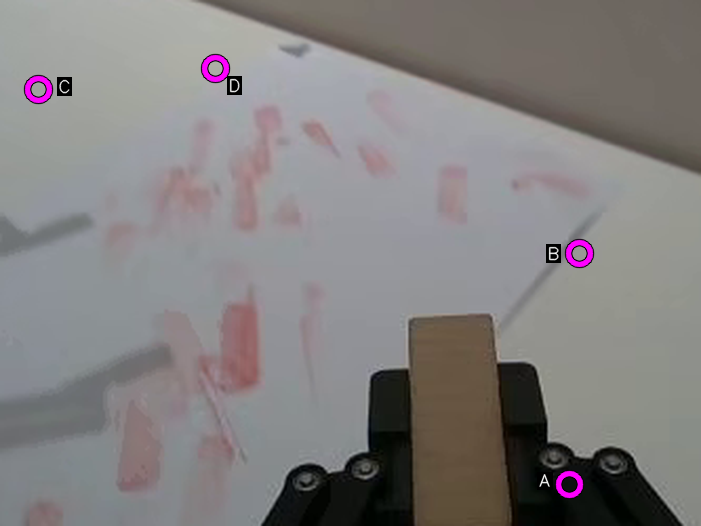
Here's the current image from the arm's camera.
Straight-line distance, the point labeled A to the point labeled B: twenty-two centimetres.
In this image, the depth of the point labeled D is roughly forty-five centimetres.
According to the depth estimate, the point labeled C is forty-four centimetres from the camera.
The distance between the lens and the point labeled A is fourteen centimetres.
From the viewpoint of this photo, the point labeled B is thirty-five centimetres away.
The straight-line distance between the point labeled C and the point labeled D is nine centimetres.
